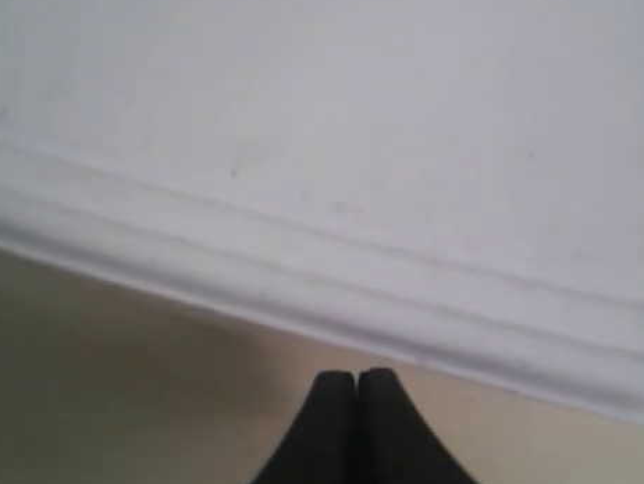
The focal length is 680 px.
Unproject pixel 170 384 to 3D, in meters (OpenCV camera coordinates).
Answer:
(-0.034, 0.032, 0.157)

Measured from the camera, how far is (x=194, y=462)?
15.1 cm

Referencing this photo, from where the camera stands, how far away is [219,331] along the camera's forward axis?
0.526ft

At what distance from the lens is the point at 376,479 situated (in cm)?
8.5

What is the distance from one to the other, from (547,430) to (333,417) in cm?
6.7

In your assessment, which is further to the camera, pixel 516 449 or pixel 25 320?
pixel 25 320

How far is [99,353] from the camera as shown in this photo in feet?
0.531

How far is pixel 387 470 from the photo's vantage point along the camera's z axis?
8.4cm

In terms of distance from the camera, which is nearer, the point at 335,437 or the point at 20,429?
the point at 335,437

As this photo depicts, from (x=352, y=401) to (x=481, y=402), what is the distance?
0.178 ft

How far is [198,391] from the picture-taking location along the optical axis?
15.6cm

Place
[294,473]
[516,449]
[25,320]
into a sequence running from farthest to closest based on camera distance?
1. [25,320]
2. [516,449]
3. [294,473]

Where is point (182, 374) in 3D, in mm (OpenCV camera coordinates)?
(-31, 30, 158)

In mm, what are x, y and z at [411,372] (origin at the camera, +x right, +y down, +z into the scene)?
(20, 29, 151)

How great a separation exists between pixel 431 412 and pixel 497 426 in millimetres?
14

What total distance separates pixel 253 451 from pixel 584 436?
0.070 metres

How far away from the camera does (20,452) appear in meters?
0.156

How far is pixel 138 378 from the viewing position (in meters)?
0.159

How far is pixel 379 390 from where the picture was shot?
106 mm

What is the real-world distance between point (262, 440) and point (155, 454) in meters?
0.024

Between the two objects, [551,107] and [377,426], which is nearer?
[377,426]

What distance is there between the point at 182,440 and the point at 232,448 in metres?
0.011

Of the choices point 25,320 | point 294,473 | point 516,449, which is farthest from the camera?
point 25,320
